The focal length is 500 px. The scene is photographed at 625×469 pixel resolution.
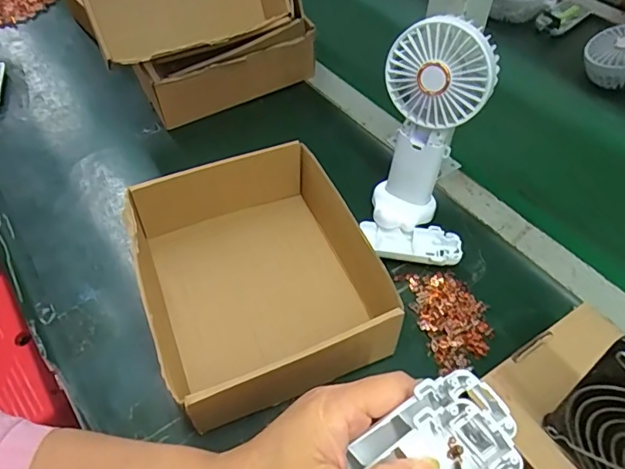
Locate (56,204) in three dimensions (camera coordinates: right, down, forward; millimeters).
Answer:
(-277, -32, 533)

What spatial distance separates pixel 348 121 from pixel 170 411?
391 millimetres

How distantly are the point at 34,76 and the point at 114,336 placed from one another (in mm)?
449

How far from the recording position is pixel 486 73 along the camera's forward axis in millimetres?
393

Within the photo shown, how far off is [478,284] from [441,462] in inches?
9.52

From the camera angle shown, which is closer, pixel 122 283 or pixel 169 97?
pixel 122 283

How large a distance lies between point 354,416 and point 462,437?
0.176 ft

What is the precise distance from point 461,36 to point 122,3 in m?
0.55

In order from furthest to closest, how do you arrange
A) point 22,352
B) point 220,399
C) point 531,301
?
point 22,352, point 531,301, point 220,399

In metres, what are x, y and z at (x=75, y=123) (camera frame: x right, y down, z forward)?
(-0.294, -0.138, 0.608)

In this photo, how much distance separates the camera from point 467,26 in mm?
388

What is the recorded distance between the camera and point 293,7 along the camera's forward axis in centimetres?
54.8

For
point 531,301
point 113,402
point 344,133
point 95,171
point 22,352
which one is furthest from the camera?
point 22,352

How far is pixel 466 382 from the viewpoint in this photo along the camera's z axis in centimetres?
25.0

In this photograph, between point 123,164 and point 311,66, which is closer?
point 123,164

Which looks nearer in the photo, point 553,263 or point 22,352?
point 553,263

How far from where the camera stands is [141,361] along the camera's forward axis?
0.41 meters

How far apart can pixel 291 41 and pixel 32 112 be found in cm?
34.8

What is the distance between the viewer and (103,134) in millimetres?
598

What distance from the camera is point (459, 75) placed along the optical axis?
0.41 m

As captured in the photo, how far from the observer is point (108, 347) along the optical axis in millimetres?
425

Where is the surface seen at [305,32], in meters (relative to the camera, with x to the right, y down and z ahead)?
(-0.009, -0.238, 0.590)

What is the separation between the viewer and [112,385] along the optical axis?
0.41m
